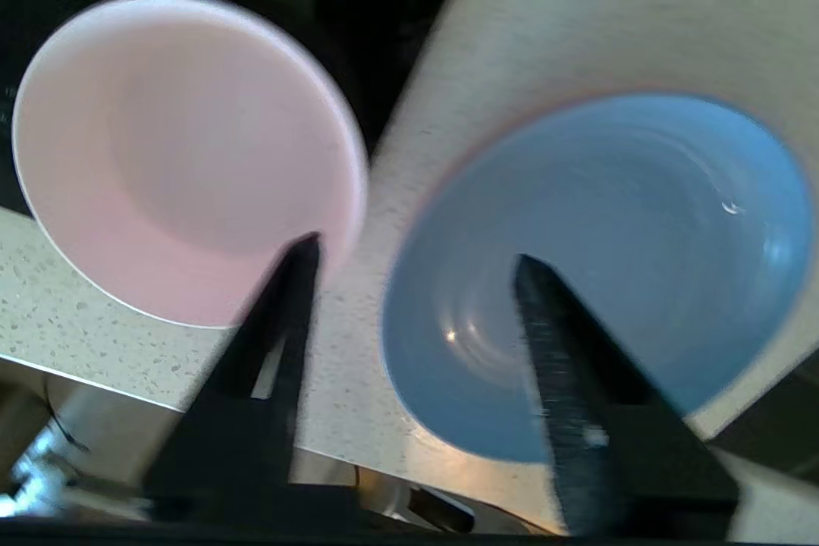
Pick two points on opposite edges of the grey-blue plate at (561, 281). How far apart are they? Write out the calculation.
True span ≈ 21.2 cm
Edges: (382, 342), (810, 199)
Span in the image = √((810 - 382)² + (342 - 199)²) = 451 px
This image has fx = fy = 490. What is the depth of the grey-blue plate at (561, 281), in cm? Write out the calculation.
Depth = focal length · true span / span in the image = 490 · 21.2 / 451 = 23.0 cm
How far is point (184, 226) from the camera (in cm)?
22.2
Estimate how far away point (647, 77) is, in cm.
21.8
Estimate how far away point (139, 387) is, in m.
0.289
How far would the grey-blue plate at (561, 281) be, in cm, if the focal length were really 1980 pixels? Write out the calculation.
Depth = focal length · true span / span in the image = 1980 · 21.2 / 451 = 93.1 cm
